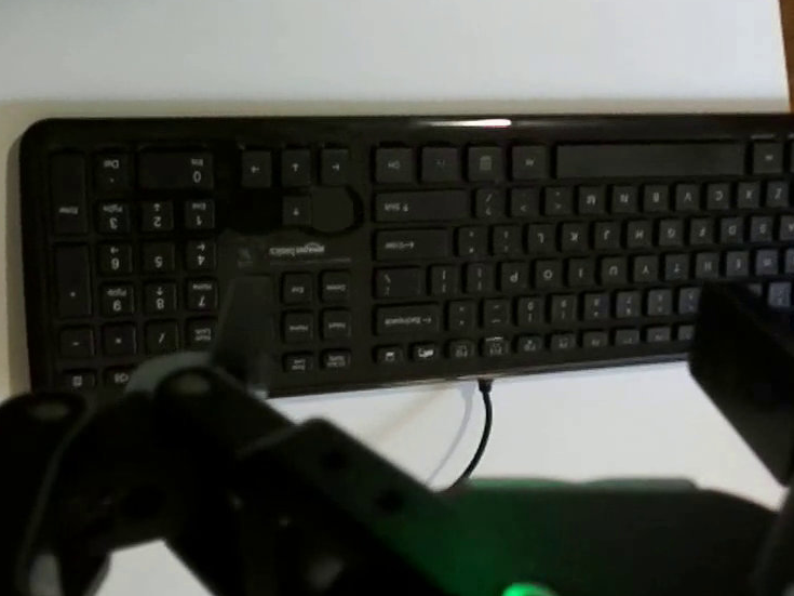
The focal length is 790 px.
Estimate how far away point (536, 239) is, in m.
0.406
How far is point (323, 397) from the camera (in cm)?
41.6
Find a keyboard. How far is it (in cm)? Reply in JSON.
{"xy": [473, 247], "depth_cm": 39.9}
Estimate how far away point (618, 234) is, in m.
0.416
